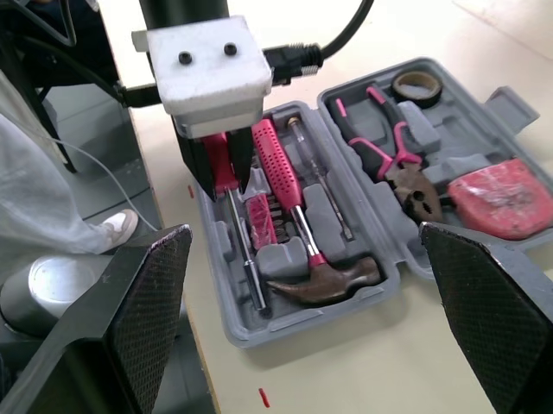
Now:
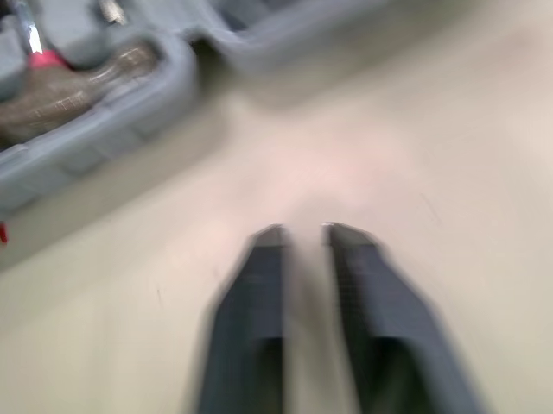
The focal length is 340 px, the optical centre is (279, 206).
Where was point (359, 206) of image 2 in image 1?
hidden
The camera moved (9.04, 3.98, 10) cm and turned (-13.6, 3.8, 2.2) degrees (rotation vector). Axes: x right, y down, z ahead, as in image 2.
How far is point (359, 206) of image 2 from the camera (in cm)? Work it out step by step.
Same point in image 1: hidden, so can't triangulate
Depth by eye ≈ 10.6 cm
